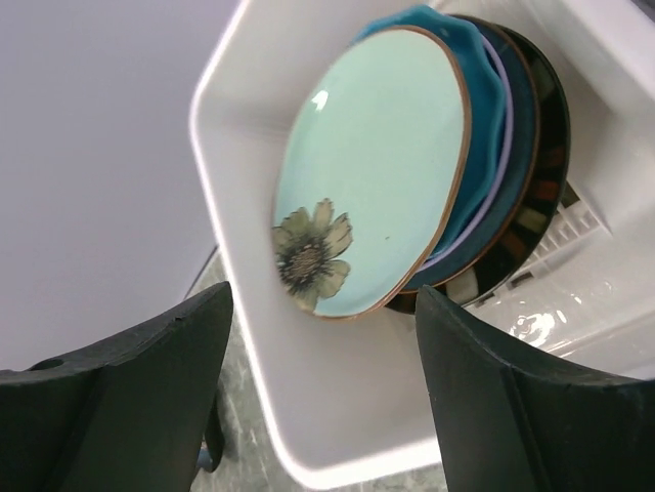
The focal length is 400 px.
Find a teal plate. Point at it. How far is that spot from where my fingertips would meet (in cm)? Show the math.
Where the fingertips would meet: pixel (320, 293), depth ~ 14.9 cm
Teal plate: pixel (381, 135), depth ~ 27.0 cm
Ahead = object depth - fingertip depth = 27.0 - 14.9 = 12.1 cm
Right of the fingertips ~ 3.6 cm
Down from the fingertips ~ -9.1 cm
Total distance = sqrt(ahead**2 + right**2 + down**2) = sqrt(12.1**2 + 3.6**2 + (-9.1)**2) = 15.6 cm
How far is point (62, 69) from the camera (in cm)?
36.7
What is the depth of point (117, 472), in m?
0.075
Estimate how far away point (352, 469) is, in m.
0.213
